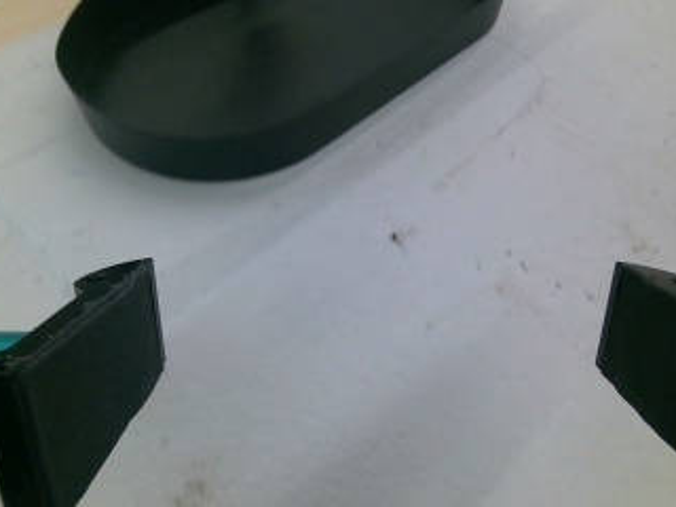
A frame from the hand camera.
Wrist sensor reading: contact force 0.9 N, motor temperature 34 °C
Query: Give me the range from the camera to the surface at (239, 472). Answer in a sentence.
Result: From the viewpoint of this photo, the surface at (239, 472) is 6.2 in away.
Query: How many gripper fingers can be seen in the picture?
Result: Two
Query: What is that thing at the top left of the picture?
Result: A shallow black tray
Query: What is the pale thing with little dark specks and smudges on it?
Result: A whitish work surface
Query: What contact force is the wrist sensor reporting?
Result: The wrist sensor reports a contact force of 0.9 N.
